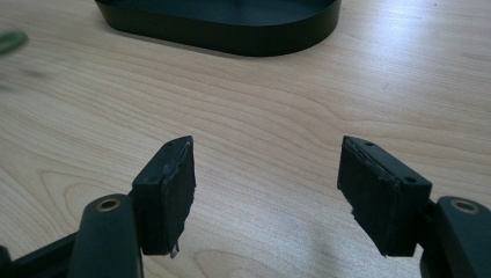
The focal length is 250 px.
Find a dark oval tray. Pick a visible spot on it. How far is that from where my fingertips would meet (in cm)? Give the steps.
Where the fingertips would meet: pixel (265, 153), depth ≈ 11.2 cm
Dark oval tray: pixel (241, 27), depth ≈ 21.3 cm
Forward = object depth − fingertip depth = 21.3 − 11.2 = 10.1 cm
Right of the fingertips ≈ -1.2 cm
Down from the fingertips ≈ -10.1 cm
Total distance = √(forward² + right² + down²) = √(10.1² + (-1.2)² + (-10.1)²) = 14.3 cm
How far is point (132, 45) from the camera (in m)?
0.266
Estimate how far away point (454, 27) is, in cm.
23.1
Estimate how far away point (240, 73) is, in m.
0.219
